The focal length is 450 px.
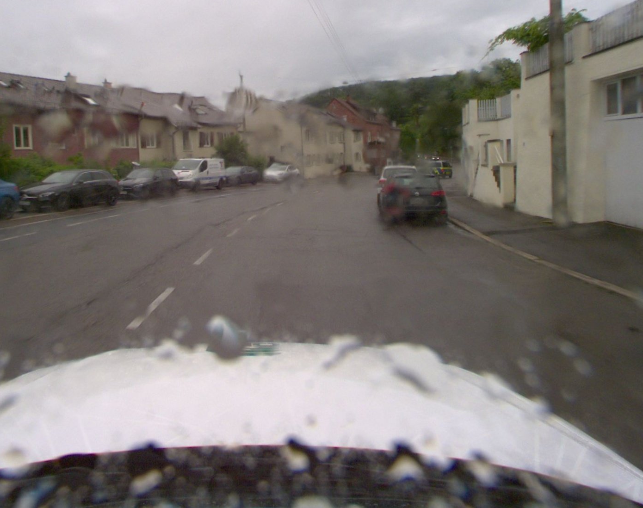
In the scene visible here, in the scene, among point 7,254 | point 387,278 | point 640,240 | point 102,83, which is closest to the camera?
point 387,278

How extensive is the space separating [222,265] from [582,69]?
9.33m

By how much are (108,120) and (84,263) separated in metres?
26.9

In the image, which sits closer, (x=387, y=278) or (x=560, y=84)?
(x=387, y=278)

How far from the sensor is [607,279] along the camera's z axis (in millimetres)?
7090

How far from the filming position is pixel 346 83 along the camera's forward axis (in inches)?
1387

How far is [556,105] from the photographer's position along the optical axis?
11.1 meters

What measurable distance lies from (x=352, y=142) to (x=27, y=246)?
184 feet

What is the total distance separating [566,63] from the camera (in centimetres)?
1135

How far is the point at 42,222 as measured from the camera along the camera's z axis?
39.1 feet

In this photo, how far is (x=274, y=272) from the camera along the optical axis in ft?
22.7

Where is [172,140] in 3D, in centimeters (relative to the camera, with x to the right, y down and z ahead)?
(-1241, -912, 3477)

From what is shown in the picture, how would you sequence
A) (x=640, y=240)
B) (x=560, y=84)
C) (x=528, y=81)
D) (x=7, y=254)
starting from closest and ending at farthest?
(x=7, y=254), (x=640, y=240), (x=560, y=84), (x=528, y=81)

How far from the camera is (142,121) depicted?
1278 inches

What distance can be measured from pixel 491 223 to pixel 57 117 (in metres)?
25.6

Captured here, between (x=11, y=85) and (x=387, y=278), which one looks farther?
(x=11, y=85)

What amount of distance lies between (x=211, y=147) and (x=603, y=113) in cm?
3527

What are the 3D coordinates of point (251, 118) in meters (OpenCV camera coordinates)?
(-8.36, -15.65, 50.63)

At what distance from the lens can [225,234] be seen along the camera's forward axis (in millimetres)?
10212

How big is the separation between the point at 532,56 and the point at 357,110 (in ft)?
205

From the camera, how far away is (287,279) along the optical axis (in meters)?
6.48

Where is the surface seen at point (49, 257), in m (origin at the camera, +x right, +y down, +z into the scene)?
(-4.74, 0.12, 7.21)

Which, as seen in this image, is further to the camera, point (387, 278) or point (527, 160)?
point (527, 160)
